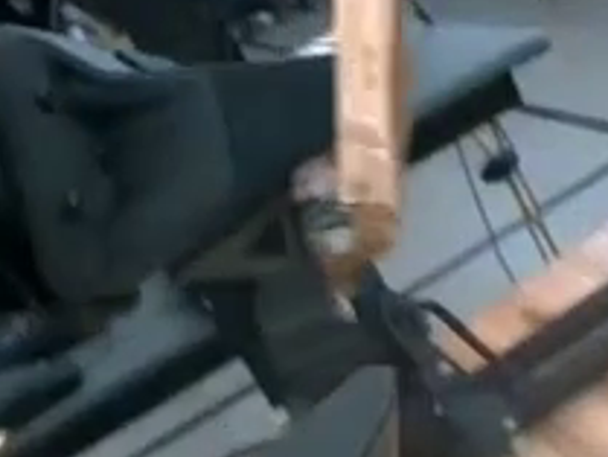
Depth-wise, which is further back, the point at (551, 103) or the point at (589, 164)?
A: the point at (551, 103)
B: the point at (589, 164)
A
How far back is the point at (190, 321) relative to the point at (580, 318), as seen by the camera?
A: 5 inches
B: 9 inches
B
Given 5 inches, is the point at (30, 283) nearer the camera than that?
A: Yes
B: No
B
What distance is the point at (141, 91) from the camera at?
A: 14 inches
B: 23 inches
C: 5 inches
D: 9 inches
D
Looking at this photo, what's the depth of the point at (481, 126)?
A: 82 inches
B: 39 inches
B
Tell me how far it is between the point at (190, 321) and the point at (551, 103).
A: 59 inches
B: 84 inches
C: 41 inches
D: 122 inches
D
